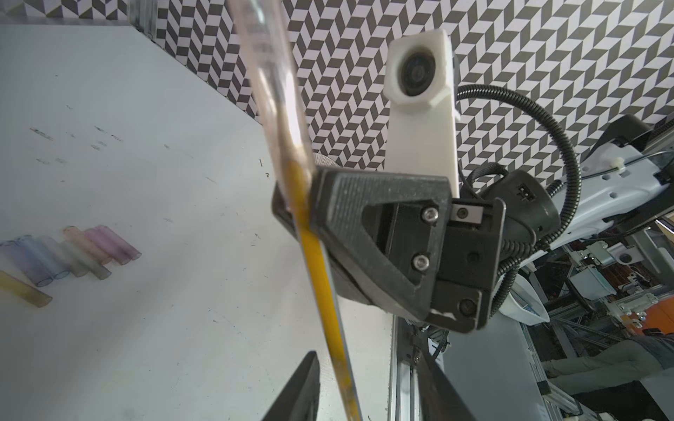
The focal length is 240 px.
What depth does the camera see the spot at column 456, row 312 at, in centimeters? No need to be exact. 11 centimeters.
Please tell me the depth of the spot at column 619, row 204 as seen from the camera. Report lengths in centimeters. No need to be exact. About 23 centimeters.
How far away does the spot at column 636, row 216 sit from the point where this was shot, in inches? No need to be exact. Somewhere near 10 inches.
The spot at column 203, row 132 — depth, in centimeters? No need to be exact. Approximately 44 centimeters.
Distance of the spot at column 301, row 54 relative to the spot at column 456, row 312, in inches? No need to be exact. Around 24 inches, point to point.
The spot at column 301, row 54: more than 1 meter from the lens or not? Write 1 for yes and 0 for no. 0
